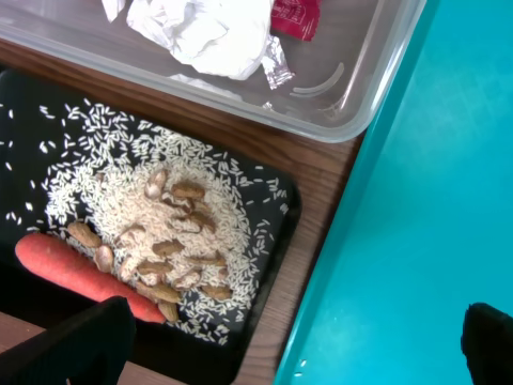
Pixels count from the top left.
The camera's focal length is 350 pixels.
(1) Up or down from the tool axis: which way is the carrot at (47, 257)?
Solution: down
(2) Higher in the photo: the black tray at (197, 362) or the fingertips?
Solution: the fingertips
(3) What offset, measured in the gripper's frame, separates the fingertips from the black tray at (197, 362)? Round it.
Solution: left by 9 cm, then down by 19 cm, then forward by 13 cm
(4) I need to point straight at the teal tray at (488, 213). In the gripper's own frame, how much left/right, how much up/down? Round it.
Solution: right by 14 cm, then down by 6 cm
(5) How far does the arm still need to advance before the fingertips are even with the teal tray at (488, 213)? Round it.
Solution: 16 cm
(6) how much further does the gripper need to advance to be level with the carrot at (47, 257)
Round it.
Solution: 16 cm
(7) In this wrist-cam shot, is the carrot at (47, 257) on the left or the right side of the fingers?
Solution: left
